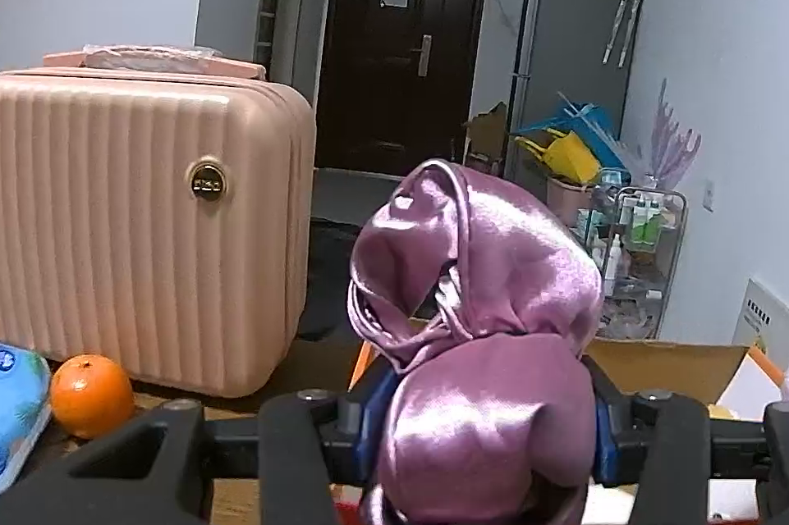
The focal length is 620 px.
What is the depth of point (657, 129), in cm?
242.3
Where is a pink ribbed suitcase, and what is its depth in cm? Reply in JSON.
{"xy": [138, 228], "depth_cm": 38.1}
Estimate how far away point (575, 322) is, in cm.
14.0
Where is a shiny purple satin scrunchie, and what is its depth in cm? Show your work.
Position in the image: (483, 318)
Opposite edges: (375, 347), (585, 349)
Apparent size = √((585 - 375)² + (349 - 347)²) = 210 px
Real size ≈ 4.9 cm
Distance = focal length · real size / apparent size = 620 · 4.9 / 210 = 14.5 cm
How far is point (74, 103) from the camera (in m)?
0.355
